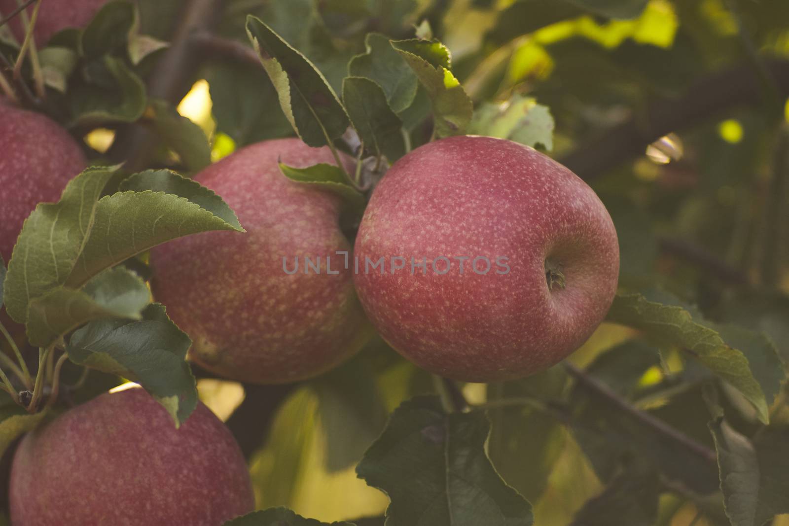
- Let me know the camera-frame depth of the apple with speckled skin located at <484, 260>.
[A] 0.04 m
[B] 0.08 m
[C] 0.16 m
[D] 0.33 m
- D
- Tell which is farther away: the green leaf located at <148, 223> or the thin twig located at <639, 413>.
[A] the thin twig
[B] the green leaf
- A
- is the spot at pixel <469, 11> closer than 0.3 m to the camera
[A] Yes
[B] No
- B
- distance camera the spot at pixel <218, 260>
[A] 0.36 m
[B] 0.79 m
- A
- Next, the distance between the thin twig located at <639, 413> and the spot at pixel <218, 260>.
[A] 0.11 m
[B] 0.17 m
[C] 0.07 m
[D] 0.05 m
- B
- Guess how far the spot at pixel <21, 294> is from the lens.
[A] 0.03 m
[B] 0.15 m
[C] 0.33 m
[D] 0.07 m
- C
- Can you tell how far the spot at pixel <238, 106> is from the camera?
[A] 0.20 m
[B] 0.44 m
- B
